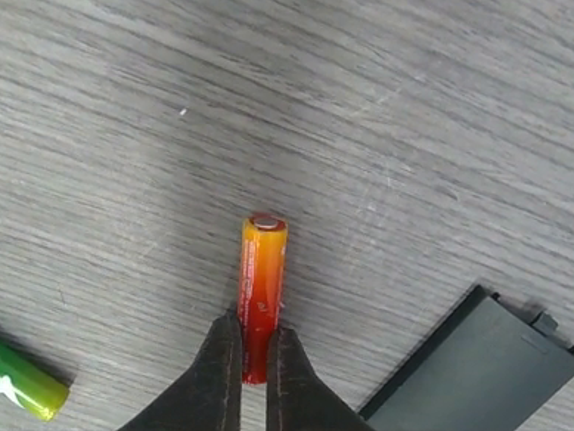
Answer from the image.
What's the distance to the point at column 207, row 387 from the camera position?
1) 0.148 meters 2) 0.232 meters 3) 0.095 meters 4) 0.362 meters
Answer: 3) 0.095 meters
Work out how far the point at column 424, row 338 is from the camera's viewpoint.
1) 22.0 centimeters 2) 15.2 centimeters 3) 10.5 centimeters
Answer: 2) 15.2 centimeters
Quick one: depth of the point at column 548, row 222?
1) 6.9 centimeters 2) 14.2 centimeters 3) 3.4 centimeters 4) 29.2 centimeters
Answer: 2) 14.2 centimeters
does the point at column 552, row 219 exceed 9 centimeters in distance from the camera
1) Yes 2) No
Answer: 1) Yes
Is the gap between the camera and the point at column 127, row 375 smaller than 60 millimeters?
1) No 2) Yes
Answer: 1) No
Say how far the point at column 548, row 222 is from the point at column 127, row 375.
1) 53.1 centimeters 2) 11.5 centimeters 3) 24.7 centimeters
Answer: 2) 11.5 centimeters
